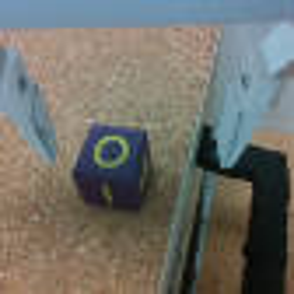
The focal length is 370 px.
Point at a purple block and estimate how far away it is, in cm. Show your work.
Location: (113, 166)
Endpoints: (112, 127), (112, 204)
Span in the image = 204 − 127 = 77 px
True span ≈ 4.4 cm
Depth = focal length × true span / span in the image = 370 × 4.4 / 77 = 21.1 cm
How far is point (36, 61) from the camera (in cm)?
30.7
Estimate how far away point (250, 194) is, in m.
0.46
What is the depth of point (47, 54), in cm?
31.2
